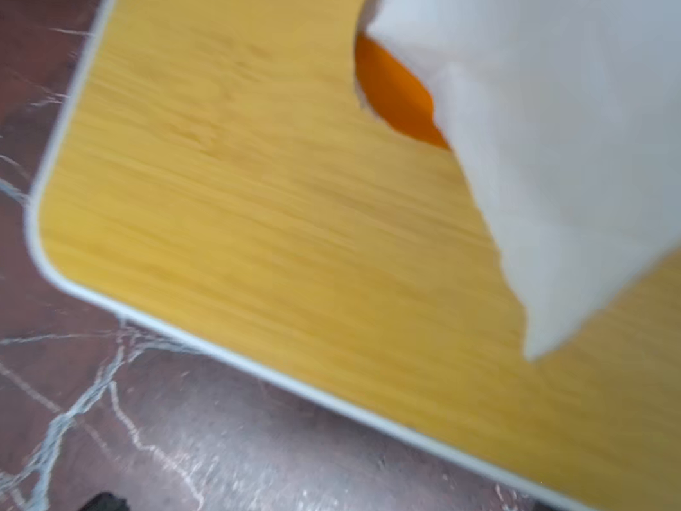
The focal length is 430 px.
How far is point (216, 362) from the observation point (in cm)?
17.2

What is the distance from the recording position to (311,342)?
7.7cm

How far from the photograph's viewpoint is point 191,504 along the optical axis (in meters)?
0.166

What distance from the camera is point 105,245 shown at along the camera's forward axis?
0.265 ft

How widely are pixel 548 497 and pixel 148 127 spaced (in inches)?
3.74

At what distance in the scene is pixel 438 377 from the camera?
0.075m

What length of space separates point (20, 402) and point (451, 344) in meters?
0.189

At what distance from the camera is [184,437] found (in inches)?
6.67

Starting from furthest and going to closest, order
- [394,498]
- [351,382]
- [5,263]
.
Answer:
[5,263]
[394,498]
[351,382]

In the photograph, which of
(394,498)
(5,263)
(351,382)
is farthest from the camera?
(5,263)

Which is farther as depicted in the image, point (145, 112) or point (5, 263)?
point (5, 263)

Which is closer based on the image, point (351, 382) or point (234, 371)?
point (351, 382)

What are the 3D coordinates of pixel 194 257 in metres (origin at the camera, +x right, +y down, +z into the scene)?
(-0.027, 0.000, 0.080)

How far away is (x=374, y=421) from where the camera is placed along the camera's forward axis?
0.075 m

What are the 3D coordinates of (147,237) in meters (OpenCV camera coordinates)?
(-0.037, -0.003, 0.081)

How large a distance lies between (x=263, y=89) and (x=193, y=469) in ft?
0.477

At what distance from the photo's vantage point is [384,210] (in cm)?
7.8

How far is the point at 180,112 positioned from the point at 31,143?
150mm

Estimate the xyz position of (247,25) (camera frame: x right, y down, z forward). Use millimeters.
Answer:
(-18, -40, 84)

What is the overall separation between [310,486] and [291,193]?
0.416 ft

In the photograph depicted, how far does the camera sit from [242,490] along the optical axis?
0.544 feet

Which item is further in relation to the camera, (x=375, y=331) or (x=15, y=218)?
(x=15, y=218)

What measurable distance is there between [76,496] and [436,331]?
176 millimetres
